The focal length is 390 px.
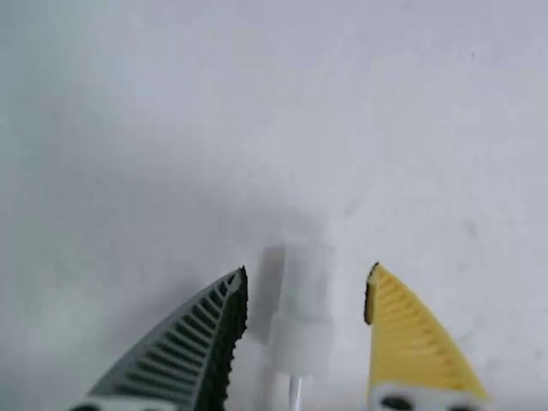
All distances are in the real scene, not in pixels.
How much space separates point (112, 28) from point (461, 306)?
0.581 feet

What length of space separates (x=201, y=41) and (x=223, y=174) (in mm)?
53

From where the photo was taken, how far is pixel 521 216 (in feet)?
0.536

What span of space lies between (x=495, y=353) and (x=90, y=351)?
15.9 centimetres

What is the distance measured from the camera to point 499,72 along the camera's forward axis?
0.166 m

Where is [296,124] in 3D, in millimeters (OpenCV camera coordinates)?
(9, -33, 155)

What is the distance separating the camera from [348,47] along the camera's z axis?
0.523 ft

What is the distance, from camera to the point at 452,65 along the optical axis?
16.4cm

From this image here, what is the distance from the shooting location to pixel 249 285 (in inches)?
5.86

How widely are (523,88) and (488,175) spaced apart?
43mm

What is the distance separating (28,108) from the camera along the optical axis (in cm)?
14.5

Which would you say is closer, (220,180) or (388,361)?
(388,361)

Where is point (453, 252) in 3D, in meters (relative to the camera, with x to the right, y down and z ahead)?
(0.073, 0.019, 0.159)

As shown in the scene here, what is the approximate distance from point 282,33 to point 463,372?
134mm

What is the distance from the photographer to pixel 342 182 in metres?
0.156

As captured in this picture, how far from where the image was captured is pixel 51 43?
0.147 metres

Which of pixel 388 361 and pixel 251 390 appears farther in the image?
pixel 251 390

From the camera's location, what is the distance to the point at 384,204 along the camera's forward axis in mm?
157

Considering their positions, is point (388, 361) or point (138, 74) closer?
point (388, 361)

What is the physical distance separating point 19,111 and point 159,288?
0.085 metres

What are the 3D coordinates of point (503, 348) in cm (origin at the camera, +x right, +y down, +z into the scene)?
(9.4, 5.8, 15.9)
